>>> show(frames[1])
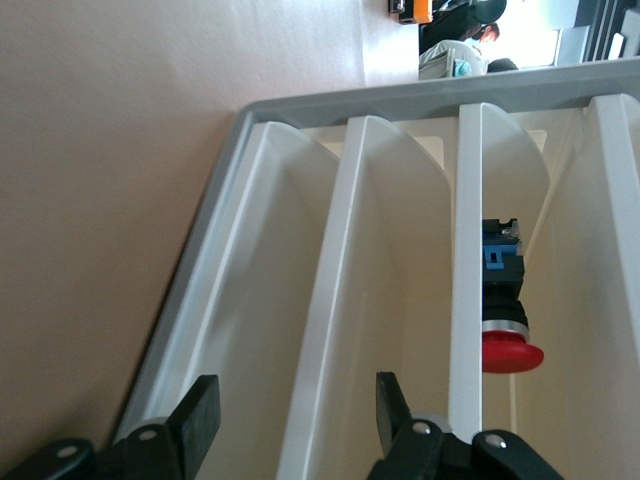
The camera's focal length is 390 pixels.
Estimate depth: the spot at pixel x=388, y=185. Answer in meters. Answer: 0.271 m.
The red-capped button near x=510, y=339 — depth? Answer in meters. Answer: 0.181 m.
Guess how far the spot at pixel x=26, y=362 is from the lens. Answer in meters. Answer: 0.139 m.
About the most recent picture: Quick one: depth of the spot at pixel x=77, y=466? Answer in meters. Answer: 0.098 m.
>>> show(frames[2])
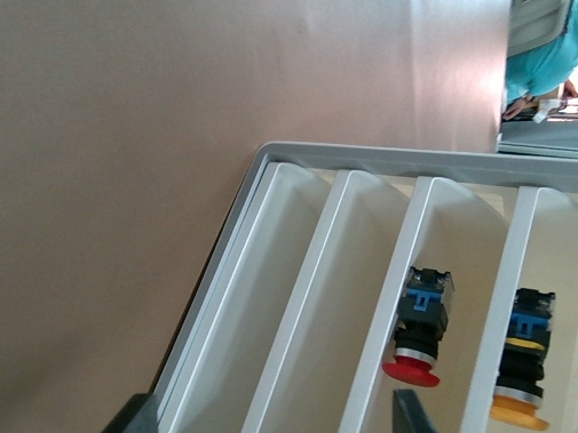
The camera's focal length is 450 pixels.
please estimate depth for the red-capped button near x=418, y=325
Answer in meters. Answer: 0.295 m.
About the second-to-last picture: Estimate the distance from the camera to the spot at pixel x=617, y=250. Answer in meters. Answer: 0.162 m.
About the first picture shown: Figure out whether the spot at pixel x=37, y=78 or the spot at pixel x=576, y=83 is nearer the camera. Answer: The spot at pixel x=37, y=78.
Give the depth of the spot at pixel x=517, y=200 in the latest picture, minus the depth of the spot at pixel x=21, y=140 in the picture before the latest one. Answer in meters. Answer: 0.144 m.
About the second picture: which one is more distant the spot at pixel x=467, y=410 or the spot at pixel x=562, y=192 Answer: The spot at pixel x=562, y=192.
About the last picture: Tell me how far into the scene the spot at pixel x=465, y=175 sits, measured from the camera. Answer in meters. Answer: 0.301 m.
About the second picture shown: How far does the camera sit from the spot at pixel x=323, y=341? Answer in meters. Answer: 0.322 m.
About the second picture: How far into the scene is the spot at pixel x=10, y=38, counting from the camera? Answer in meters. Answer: 0.219 m.
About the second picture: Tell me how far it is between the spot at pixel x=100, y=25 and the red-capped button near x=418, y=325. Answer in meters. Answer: 0.267 m.
